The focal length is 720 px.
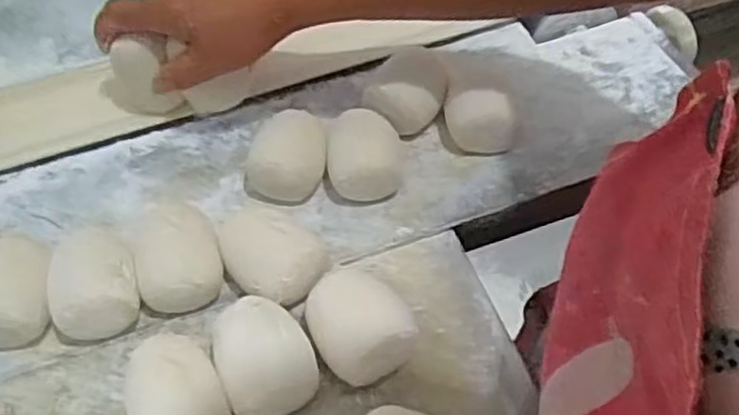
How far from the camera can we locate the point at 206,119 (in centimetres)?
53.3

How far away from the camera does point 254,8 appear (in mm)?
452

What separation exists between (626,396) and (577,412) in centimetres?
2.3

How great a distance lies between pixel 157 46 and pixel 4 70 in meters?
0.181

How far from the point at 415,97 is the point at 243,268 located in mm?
174

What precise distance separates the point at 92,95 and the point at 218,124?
0.107 m

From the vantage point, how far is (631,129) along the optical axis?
0.520m

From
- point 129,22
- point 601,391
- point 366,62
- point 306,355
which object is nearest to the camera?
point 601,391

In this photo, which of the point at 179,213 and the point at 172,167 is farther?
the point at 172,167

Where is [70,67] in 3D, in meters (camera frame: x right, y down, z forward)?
(-0.243, -0.114, 0.574)

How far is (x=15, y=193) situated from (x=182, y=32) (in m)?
0.166

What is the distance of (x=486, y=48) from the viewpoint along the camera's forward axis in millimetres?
576

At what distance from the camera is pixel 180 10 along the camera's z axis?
0.469 metres

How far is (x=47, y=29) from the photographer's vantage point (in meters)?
0.604

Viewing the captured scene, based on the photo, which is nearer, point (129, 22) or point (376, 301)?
point (376, 301)

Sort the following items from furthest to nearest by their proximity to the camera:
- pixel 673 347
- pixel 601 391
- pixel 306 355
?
pixel 306 355 → pixel 601 391 → pixel 673 347

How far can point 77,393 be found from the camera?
1.379 ft

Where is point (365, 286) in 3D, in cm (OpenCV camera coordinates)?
(-0.3, 4.5, 41.3)

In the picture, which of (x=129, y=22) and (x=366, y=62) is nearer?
(x=129, y=22)

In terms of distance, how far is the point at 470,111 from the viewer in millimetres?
482

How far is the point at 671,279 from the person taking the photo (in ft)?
0.822

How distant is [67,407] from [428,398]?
205mm

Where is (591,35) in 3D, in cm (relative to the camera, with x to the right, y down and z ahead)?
(17.9, -14.0, 57.2)
